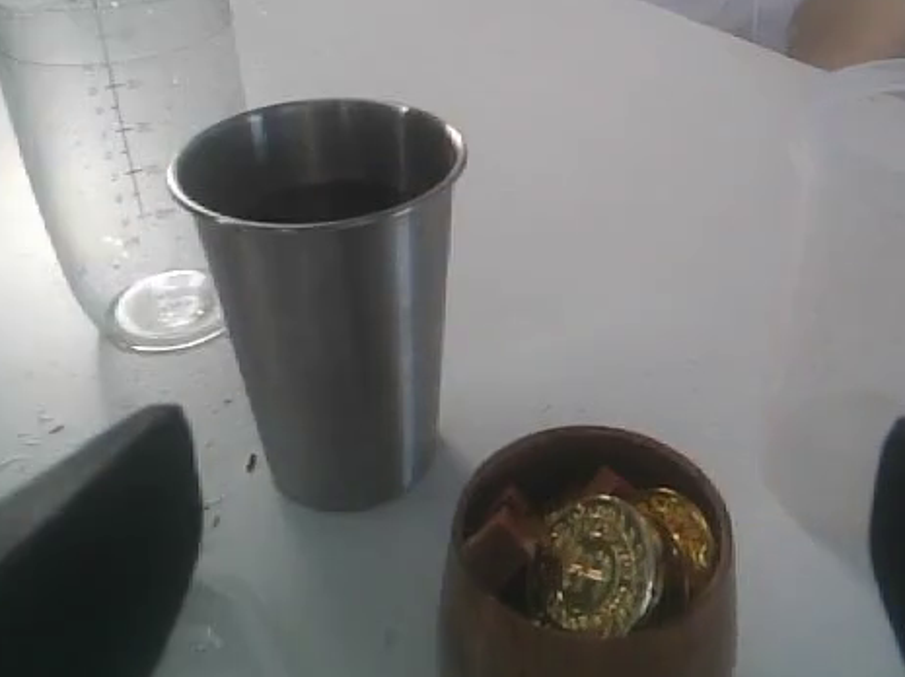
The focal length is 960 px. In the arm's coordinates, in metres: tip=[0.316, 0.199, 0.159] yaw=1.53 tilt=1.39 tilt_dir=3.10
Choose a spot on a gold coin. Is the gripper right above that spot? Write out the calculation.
Gold coin: pixel (590, 563)
Spot straight below the gripper: below the image
Gap right in the image ≈ 0.011 m
Gap up in the image ≈ 0.063 m
Image right, in the arm's axes = (cos(yaw), sin(yaw)) = (cos(1.53), sin(1.53)) = (0.041, 0.999)
Image up, in the arm's axes = (-sin(yaw), cos(yaw)) = (-0.999, 0.041)
Move = gap right × image right + gap up × image up = 0.011 × (0.041, 0.999) + 0.063 × (-0.999, 0.041) = (-0.062, 0.014) m
New position = tip + move = (0.316, 0.199) + (-0.062, 0.014) = (0.254, 0.213) m
Length of the move = √((-0.062)² + 0.014²) = 0.064 m
Lined up (within 0.02 m)? 0.064 ≥ 0.02, so no
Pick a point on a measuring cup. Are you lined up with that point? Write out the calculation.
Measuring cup: pixel (113, 148)
Spot straight below the gripper: below the image
Gap right in the image ≈ -0.155 m
Gap up in the image ≈ 0.246 m
Image right, in the arm's axes = (cos(yaw), sin(yaw)) = (cos(1.53), sin(1.53)) = (0.041, 0.999)
Image up, in the arm's axes = (-sin(yaw), cos(yaw)) = (-0.999, 0.041)
Move = gap right × image right + gap up × image up = -0.155 × (0.041, 0.999) + 0.246 × (-0.999, 0.041) = (-0.252, -0.145) m
New position = tip + move = (0.316, 0.199) + (-0.252, -0.145) = (0.064, 0.054) m
Length of the move = √((-0.252)² + (-0.145)²) = 0.291 m
Lined up (within 0.02 m)? 0.291 ≥ 0.02, so no
